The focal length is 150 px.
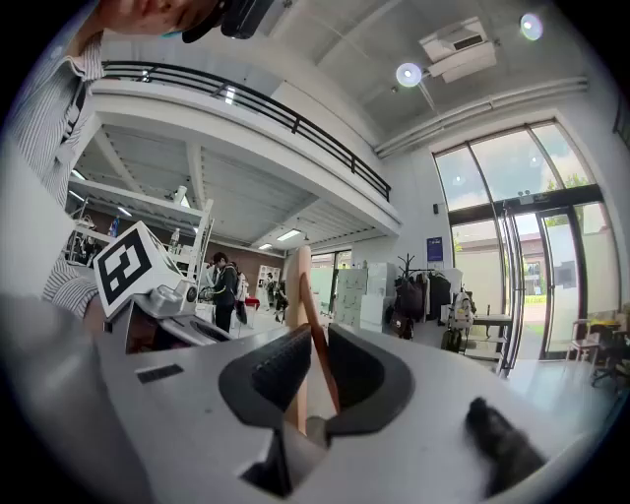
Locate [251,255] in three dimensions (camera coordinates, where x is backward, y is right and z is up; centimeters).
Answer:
(-558.8, -266.2, -14.4)

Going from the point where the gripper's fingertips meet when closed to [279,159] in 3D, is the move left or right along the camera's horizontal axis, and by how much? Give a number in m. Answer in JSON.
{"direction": "left", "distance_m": 0.459}

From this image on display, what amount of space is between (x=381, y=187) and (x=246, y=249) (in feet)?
16.720

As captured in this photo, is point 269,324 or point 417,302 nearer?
point 417,302

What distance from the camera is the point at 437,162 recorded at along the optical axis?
2.775m

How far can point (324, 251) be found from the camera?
4.960 m

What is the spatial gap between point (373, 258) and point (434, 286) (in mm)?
1611

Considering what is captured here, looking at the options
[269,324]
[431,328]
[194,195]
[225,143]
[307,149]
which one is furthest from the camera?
[269,324]

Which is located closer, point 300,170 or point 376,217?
point 300,170

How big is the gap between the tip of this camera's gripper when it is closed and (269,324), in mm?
4626

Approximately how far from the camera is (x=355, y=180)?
7.253 feet

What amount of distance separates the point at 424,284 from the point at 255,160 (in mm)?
3052

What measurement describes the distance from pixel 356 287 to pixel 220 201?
12.000ft

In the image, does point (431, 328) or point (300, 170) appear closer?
point (300, 170)

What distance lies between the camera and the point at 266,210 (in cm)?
328.8

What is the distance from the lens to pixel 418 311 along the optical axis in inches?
75.05

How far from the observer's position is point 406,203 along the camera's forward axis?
3.080 metres

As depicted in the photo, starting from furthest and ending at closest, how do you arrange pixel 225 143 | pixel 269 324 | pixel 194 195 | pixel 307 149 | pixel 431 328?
pixel 269 324 → pixel 194 195 → pixel 431 328 → pixel 307 149 → pixel 225 143

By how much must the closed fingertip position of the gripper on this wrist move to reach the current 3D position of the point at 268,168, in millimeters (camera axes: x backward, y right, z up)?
(-1540, -617, 1083)

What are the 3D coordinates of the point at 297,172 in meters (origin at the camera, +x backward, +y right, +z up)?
(-1.695, -0.257, 0.977)

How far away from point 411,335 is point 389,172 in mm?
3906

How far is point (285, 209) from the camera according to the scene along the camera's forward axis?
3.167 meters

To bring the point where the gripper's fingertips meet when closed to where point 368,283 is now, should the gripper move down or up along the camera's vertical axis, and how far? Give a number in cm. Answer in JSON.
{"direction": "down", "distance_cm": 59.7}

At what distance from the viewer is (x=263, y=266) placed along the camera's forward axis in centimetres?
562.6

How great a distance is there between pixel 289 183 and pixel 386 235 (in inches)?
96.66

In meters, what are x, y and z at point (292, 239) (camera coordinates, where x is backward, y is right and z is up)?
(-4.850, -0.852, 0.402)

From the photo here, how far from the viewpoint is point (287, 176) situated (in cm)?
177.2
